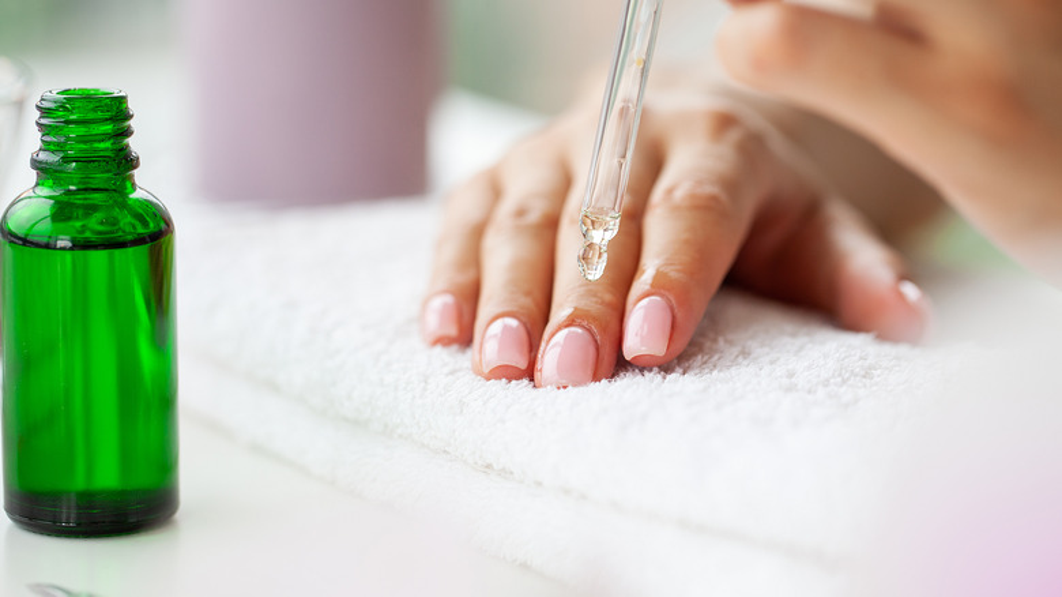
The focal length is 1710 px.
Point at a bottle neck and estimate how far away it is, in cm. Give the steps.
Pixel: (85, 141)
Endpoints: (78, 89), (90, 188)
Span in pixels = √((90 − 78)² + (188 − 89)²) = 100 px
Real span ≈ 1.8 cm
Depth = focal length × real span / span in pixels = 1710 × 1.8 / 100 = 30.8 cm
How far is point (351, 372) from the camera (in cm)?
34.7
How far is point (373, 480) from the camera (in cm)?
33.9
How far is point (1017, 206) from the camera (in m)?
0.406
